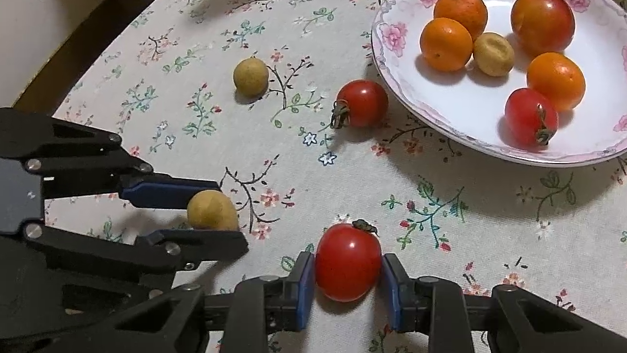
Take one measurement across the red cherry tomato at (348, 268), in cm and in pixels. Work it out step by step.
Actual span ≈ 3.2 cm
Endpoints: (348, 223), (348, 302)
Span in the image = 302 − 223 = 79 px
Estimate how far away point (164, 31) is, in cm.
31.8
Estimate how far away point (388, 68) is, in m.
0.19
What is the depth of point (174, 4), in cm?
34.3
